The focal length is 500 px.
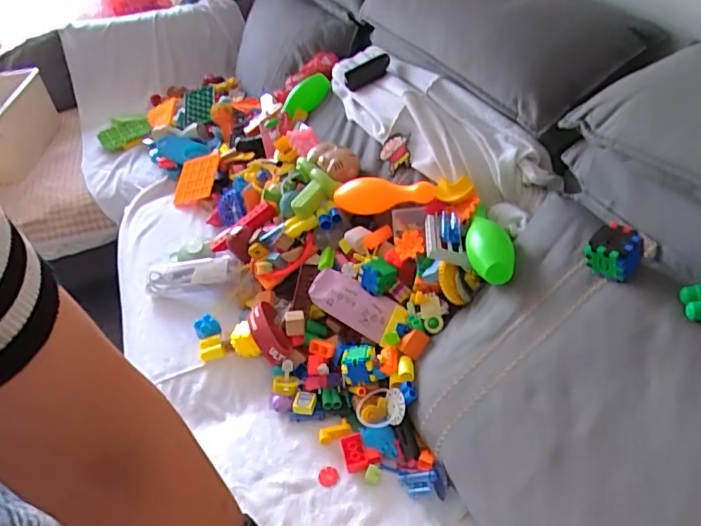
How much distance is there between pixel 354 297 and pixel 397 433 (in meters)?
0.232

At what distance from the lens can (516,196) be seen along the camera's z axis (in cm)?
82.0

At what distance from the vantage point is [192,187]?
131.3 cm

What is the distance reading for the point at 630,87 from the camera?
0.678 metres

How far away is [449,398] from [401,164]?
454 millimetres

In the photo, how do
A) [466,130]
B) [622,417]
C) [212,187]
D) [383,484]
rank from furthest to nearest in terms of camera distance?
[212,187] → [466,130] → [383,484] → [622,417]

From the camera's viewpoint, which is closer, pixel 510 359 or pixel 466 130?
pixel 510 359

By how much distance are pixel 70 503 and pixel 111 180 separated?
4.261 ft

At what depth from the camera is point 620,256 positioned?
1.918 feet

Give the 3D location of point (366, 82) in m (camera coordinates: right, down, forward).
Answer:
(0.039, -0.427, 1.197)

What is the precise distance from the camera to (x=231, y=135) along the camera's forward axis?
132.1 centimetres

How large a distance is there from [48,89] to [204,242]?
104.3 centimetres

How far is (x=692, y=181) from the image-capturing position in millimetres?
566

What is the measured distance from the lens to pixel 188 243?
3.732 ft

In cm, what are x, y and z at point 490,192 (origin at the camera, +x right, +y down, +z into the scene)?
(29.7, -15.0, 104.9)

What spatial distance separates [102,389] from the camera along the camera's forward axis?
27.9 centimetres

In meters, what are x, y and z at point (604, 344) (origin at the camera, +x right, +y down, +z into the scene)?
(0.298, 0.095, 0.572)

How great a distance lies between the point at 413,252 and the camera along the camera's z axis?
843 mm

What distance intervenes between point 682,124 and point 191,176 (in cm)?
110.3

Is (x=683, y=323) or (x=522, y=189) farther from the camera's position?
(x=522, y=189)

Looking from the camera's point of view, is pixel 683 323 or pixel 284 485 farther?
pixel 284 485

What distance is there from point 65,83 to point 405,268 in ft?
4.773

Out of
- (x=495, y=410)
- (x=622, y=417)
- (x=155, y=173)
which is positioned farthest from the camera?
(x=155, y=173)
